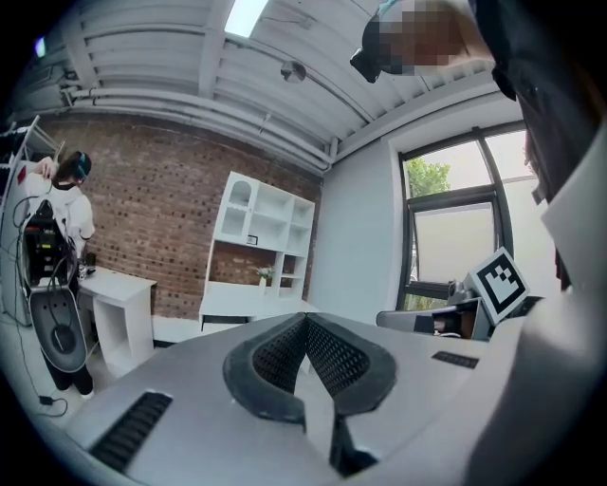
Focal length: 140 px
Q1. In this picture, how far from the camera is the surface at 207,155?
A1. 1.28 metres

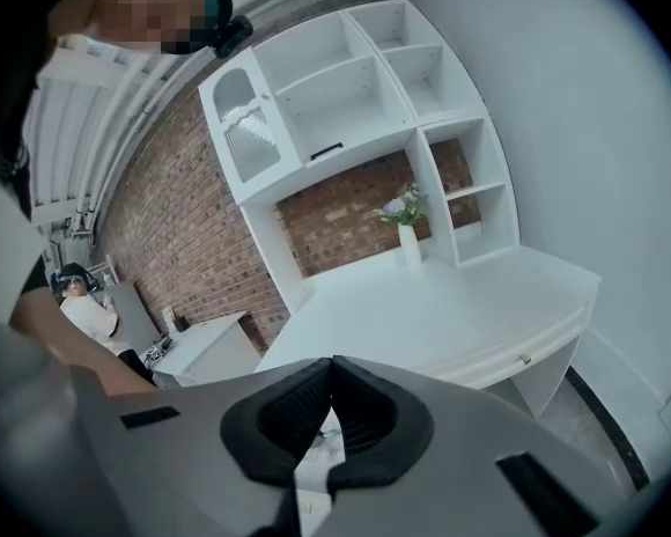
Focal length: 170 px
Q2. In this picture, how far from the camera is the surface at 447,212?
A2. 0.51 metres

